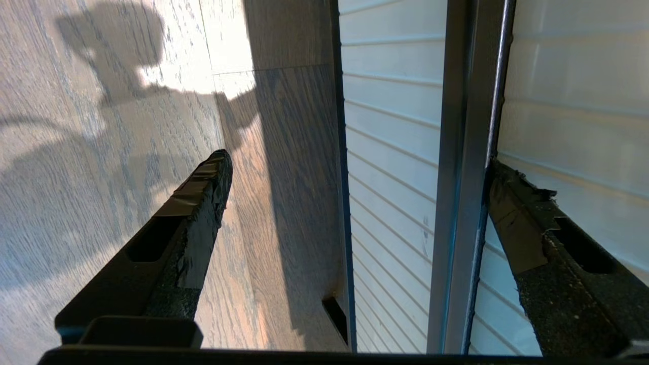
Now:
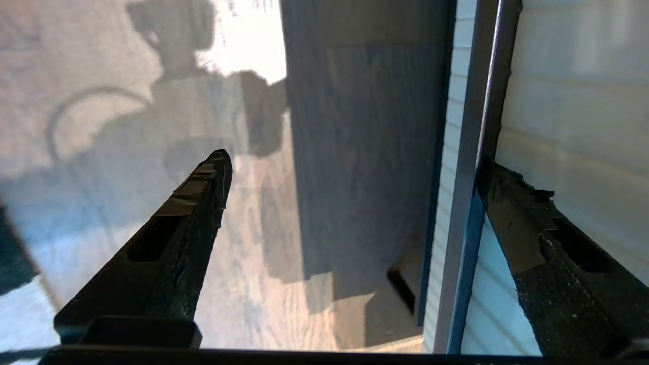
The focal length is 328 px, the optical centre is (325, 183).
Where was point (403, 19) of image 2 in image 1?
[303, 41]
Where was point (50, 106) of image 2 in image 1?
out of view
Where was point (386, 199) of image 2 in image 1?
[310, 226]
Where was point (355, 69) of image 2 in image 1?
[257, 96]
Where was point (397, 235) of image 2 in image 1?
[327, 261]
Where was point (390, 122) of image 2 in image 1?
[303, 147]
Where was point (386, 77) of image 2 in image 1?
[293, 102]
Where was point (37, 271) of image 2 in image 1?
out of view
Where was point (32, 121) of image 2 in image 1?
out of view
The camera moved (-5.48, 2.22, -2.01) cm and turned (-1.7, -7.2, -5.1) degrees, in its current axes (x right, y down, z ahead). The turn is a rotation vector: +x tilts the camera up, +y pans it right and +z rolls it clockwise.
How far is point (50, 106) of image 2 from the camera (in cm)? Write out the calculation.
In image 1: out of view, so can't triangulate
Depth ≈ 32.0 cm
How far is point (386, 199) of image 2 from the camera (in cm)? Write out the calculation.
In image 1: (310, 226)
Lens distortion: small
Corrected for the turn = (310, 226) rotated by (1.7, 7.2, 5.1) degrees = (348, 217)
Disparity in x = 348 - 386 = -38 px
Pixels from centre = 348 - 325 = 23 px
Depth = (focal length · move right - pixels from centre · move ahead) / disparity = (328 · (-5.48) - 23 · (-2.01)) / (-38) = (-1797.44 - (-46.23)) / (-38) = -1751.21 / (-38) = 46.1 cm
